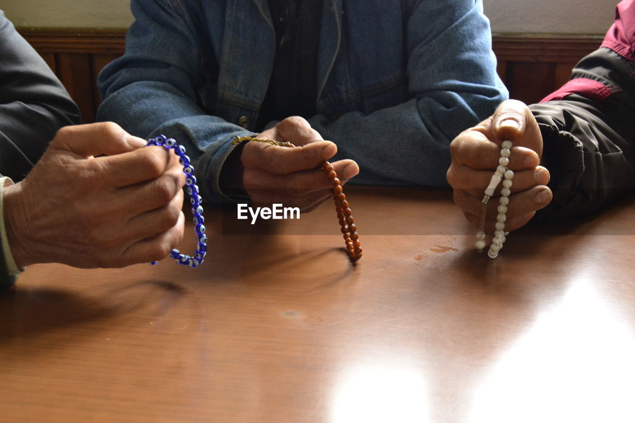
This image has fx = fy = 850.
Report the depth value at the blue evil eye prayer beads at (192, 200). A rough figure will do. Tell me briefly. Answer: The depth is 509 mm.
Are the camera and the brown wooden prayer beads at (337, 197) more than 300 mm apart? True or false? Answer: true
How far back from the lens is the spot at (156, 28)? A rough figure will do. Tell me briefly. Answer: Close to 720 mm.
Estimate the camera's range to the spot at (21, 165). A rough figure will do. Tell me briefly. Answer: Approximately 648 mm.
